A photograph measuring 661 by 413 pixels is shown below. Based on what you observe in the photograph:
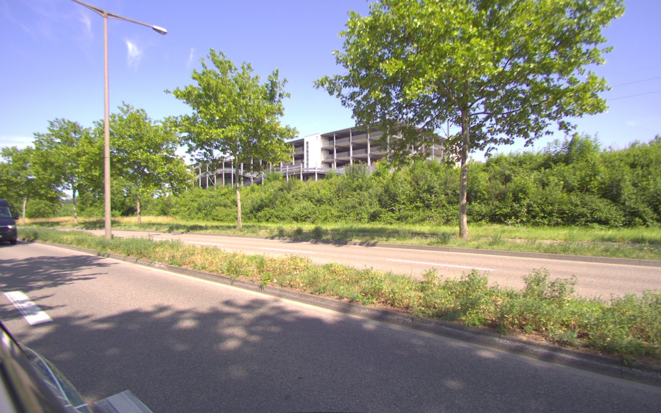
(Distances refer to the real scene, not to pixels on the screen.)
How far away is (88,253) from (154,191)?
2026 centimetres

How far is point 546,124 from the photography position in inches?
543

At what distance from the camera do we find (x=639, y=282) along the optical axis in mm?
6722

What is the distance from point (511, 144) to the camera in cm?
1421

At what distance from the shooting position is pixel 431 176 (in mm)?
32457

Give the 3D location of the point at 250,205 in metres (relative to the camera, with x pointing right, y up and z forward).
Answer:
(-9.36, 0.02, 43.17)

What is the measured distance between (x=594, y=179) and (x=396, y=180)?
16721mm

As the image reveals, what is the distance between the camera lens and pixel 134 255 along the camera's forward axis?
10.7 metres

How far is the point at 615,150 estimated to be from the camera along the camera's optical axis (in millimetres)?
23625

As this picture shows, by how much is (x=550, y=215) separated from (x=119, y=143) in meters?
34.1

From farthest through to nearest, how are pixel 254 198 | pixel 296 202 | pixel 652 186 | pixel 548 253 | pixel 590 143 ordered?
pixel 254 198 > pixel 296 202 > pixel 590 143 > pixel 652 186 > pixel 548 253

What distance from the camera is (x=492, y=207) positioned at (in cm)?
2323

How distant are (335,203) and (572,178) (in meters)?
20.0

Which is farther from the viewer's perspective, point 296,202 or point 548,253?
point 296,202

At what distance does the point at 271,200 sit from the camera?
40034 millimetres

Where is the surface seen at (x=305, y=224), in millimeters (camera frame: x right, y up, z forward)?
(-1928, -1811, 33469)

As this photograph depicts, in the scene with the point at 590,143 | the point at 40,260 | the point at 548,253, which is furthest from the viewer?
the point at 590,143

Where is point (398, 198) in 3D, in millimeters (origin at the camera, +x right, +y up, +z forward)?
(6269, 573, 29431)

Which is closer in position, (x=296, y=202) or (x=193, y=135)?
(x=193, y=135)

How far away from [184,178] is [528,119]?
30868 millimetres

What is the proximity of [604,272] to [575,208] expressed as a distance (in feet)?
46.8

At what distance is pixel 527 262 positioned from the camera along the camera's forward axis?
9.44 metres

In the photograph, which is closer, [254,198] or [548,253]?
[548,253]
